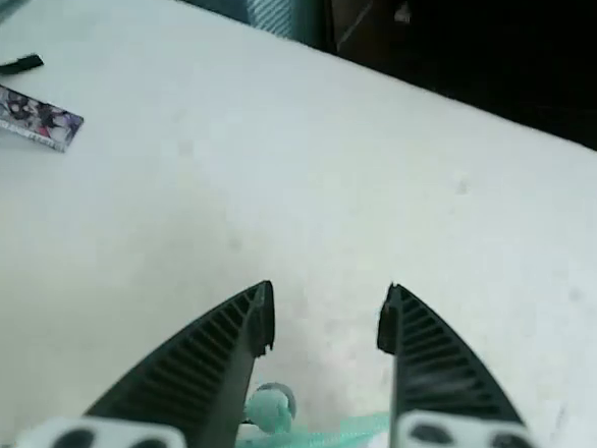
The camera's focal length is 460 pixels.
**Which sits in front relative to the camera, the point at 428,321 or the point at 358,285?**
The point at 428,321.

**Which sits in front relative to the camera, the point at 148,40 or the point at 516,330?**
The point at 516,330.

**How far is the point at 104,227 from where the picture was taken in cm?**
41.6 centimetres.

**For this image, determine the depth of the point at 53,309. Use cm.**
38.0 centimetres.

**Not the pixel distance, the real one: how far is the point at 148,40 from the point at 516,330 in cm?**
48.9 centimetres.

